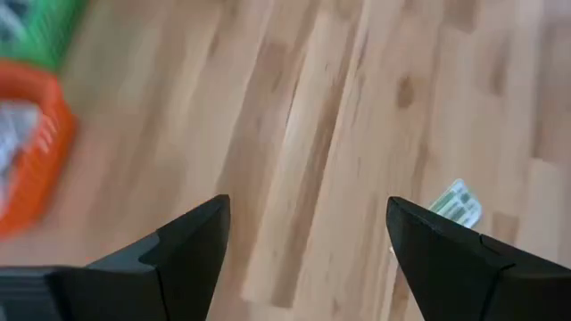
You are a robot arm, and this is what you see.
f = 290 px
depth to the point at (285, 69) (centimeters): 27
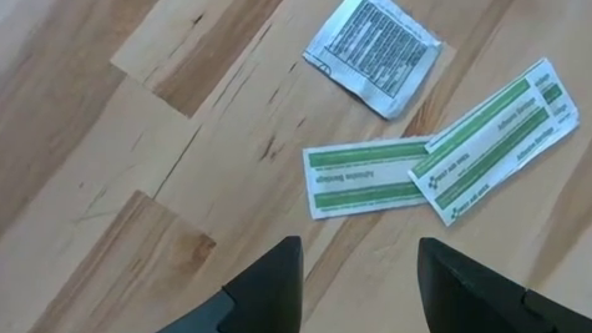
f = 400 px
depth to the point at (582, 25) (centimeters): 22
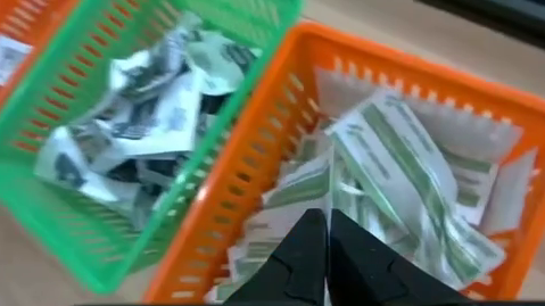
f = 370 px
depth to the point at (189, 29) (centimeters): 21
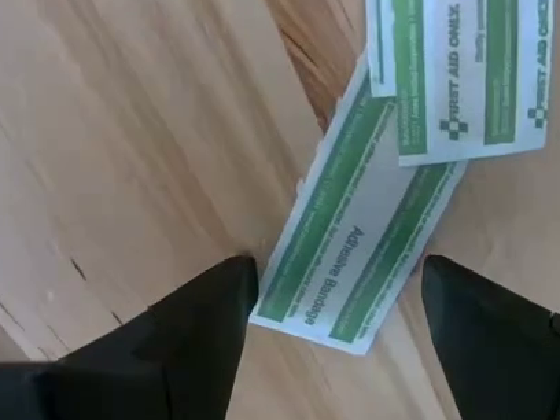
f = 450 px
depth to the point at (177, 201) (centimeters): 8
